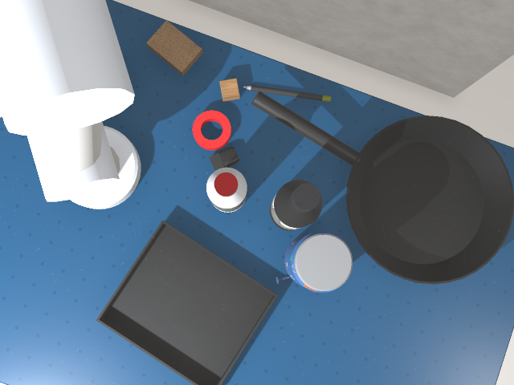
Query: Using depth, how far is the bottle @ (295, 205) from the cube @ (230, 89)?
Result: 28.3 centimetres
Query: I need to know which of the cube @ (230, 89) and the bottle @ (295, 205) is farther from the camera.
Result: the cube
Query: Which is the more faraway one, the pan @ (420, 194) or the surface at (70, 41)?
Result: the pan @ (420, 194)
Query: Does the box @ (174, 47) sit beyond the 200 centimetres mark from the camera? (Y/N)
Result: N
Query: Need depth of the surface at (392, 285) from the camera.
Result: 90.4 centimetres
